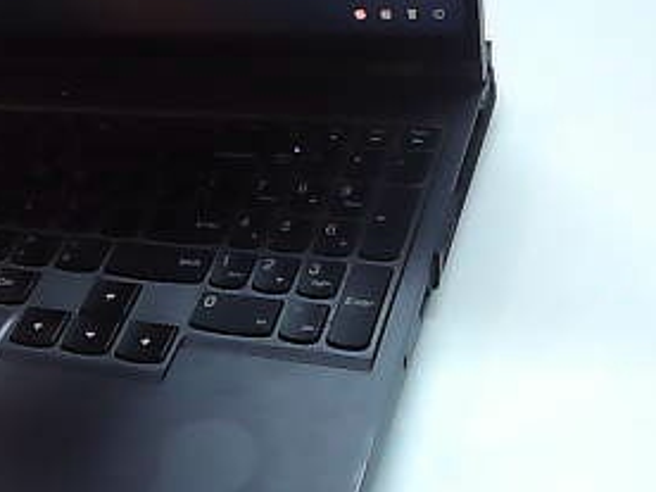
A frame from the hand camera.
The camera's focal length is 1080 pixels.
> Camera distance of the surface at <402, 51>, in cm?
Close to 41.2 centimeters.
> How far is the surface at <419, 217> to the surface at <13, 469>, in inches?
It comes to 6.1 inches.
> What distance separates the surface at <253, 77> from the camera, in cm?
Approximately 43.8 centimeters.
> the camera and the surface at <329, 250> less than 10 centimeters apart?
Nope.
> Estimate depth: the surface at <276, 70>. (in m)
Depth: 0.433 meters.
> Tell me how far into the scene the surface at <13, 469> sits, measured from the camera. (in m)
0.320 meters or so.
